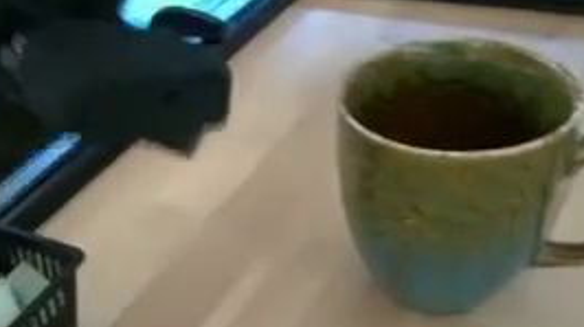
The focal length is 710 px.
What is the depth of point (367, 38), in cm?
60.2
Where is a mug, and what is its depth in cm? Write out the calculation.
Pixel: (429, 84)
Endpoints: (460, 39), (537, 264)
Size in pixels = sqrt((537 - 460)^2 + (264 - 39)^2) = 238 px
True size: about 11.4 cm
Depth = focal length * true size / size in pixels = 710 * 11.4 / 238 = 34.0 cm
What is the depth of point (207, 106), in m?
0.244
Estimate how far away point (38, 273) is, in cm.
38.5
